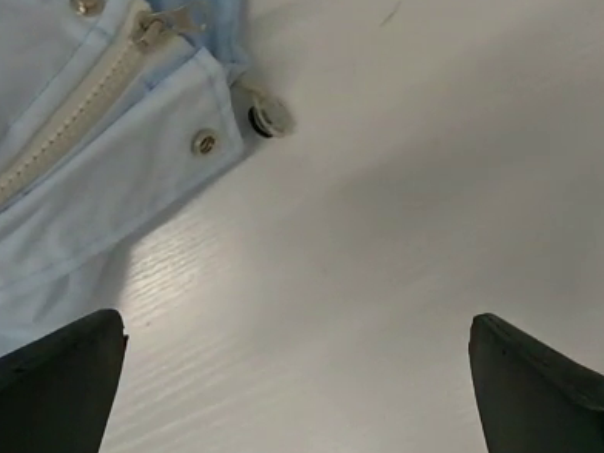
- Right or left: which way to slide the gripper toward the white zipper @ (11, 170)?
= left
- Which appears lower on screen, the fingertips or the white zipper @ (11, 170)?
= the fingertips
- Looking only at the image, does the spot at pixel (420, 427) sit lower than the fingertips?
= yes
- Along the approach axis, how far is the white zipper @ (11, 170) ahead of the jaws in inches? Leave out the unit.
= 2.5
